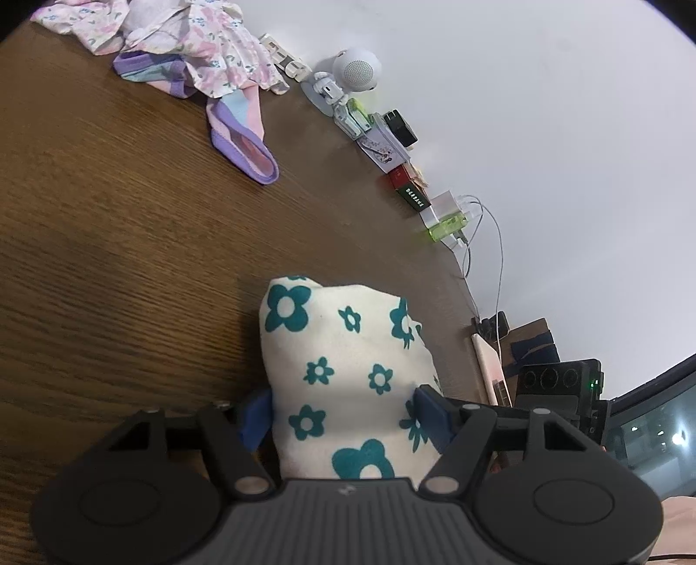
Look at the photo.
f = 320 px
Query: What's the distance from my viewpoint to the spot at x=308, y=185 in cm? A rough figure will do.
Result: about 30cm
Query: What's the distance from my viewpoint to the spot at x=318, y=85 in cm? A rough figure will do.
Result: about 44cm
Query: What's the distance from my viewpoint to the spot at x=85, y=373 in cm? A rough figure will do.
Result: about 9cm
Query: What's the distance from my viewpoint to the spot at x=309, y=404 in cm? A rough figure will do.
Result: about 13cm
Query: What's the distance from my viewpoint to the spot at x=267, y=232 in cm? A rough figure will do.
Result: about 22cm
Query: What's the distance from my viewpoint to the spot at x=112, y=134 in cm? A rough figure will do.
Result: about 13cm
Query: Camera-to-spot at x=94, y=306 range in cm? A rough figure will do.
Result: about 10cm
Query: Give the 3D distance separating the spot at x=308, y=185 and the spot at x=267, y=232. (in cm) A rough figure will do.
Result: about 11cm
